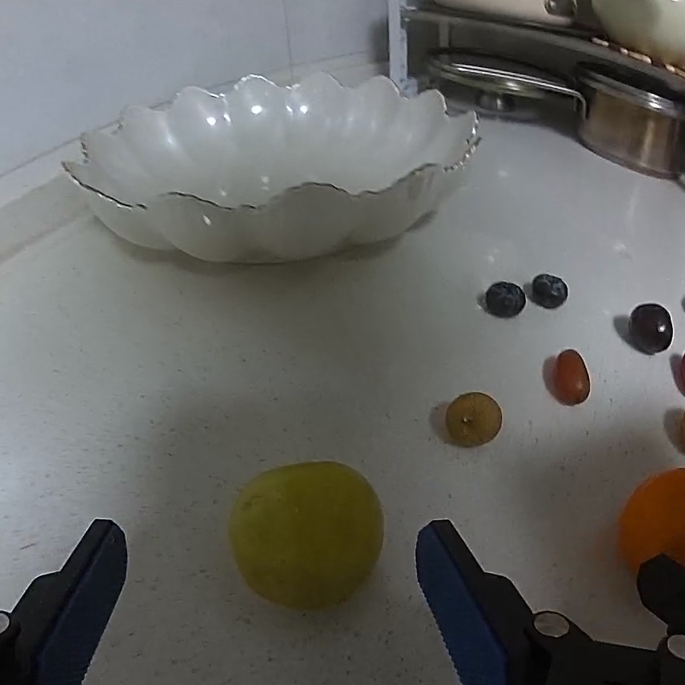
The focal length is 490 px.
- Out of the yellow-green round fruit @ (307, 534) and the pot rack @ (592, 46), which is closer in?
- The yellow-green round fruit.
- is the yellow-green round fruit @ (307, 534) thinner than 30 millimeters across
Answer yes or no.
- No.
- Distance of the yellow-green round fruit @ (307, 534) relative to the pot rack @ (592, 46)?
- About 20.5 inches.
